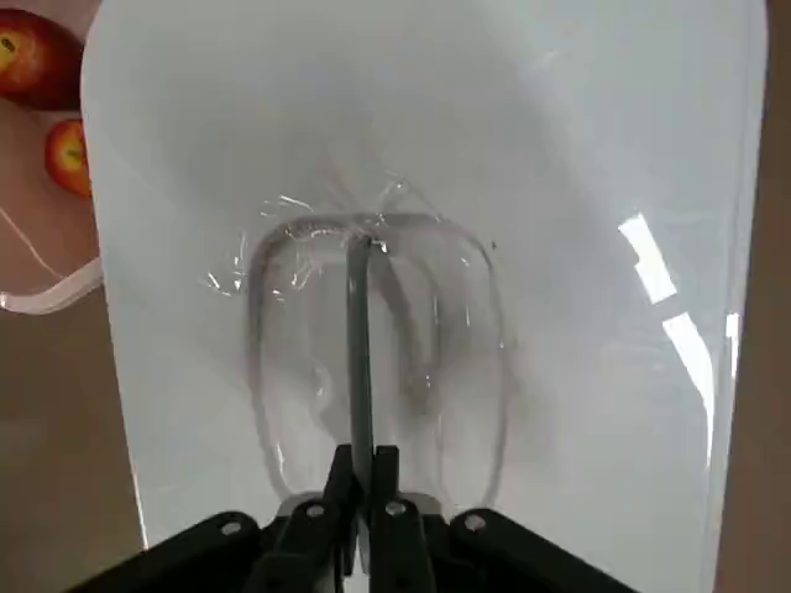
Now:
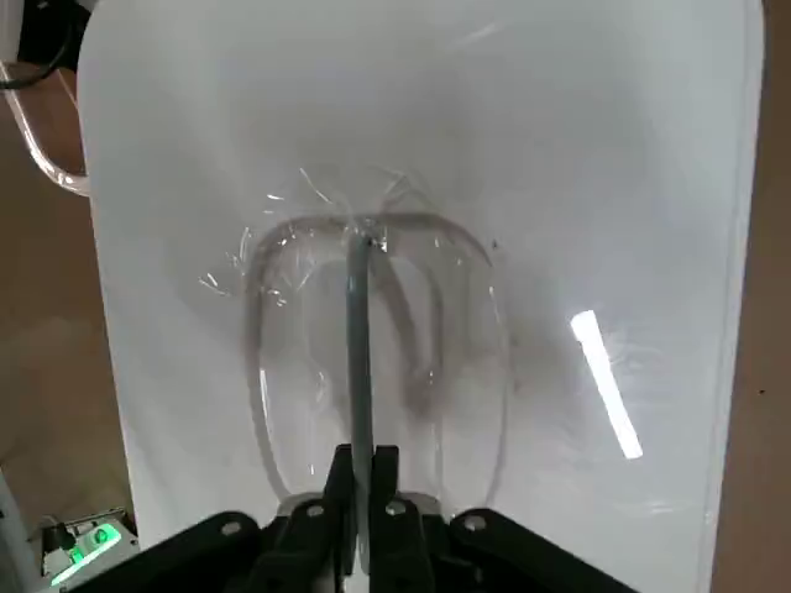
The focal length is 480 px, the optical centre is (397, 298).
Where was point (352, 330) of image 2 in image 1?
moved
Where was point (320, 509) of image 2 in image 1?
on the gripper
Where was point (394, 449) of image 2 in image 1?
on the gripper
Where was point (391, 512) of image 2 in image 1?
on the gripper
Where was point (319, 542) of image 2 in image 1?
on the gripper
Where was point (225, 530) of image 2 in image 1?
on the gripper
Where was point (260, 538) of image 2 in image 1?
on the gripper
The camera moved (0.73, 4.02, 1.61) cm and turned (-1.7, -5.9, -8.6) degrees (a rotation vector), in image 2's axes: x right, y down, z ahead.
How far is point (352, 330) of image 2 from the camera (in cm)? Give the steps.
Same point in image 1: it moved, so can't triangulate
Depth by eye ≈ 17.5 cm
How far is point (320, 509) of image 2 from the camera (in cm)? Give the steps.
Same point in image 1: it moves with the camera, so can't triangulate
Depth by eye ≈ 10.9 cm
